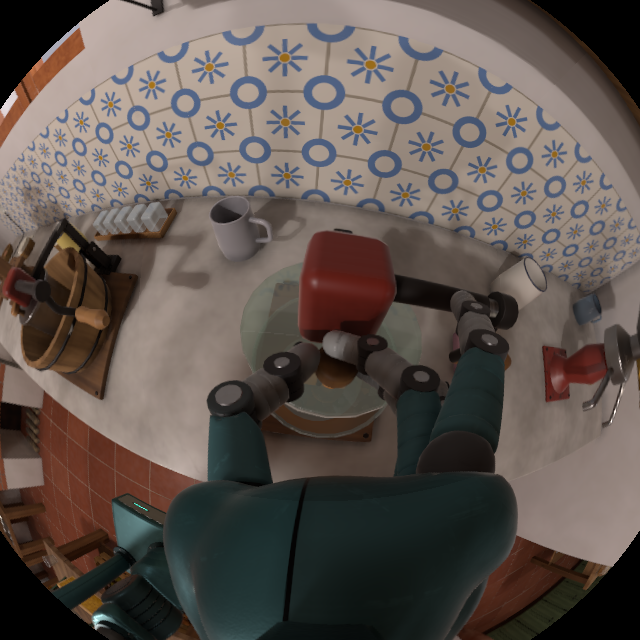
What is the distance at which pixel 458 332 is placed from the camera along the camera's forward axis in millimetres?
94

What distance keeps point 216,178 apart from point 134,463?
162.7 centimetres

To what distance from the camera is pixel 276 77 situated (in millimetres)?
233

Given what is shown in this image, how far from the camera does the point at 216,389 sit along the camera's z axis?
0.325ft

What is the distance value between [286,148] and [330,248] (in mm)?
410

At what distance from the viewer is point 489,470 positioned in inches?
1.21

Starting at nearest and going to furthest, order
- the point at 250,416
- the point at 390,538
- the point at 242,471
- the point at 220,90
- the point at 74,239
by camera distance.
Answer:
the point at 390,538 → the point at 242,471 → the point at 250,416 → the point at 220,90 → the point at 74,239

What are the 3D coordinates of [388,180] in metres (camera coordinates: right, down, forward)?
(0.153, -0.311, 0.435)

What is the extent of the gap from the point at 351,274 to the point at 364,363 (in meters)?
0.049

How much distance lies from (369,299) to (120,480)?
1.883 m

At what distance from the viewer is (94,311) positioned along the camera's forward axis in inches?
8.70

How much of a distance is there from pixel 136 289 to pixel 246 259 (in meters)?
0.281

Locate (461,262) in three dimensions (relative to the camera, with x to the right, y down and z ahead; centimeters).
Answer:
(35.9, -14.6, 49.7)

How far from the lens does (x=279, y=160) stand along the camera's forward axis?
41.7cm

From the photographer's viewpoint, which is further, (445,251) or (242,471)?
(445,251)

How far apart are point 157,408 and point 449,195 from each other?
0.769 m

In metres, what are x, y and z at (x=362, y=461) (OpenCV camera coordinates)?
(0.072, 0.240, 0.336)

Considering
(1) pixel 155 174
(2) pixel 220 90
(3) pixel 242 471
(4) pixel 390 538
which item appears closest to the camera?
(4) pixel 390 538

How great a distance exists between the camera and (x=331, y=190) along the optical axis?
48.9cm

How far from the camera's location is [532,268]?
38.4 centimetres

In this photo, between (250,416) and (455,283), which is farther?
(455,283)

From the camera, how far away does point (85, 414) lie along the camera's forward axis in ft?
0.987

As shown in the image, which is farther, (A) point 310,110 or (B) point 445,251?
(B) point 445,251
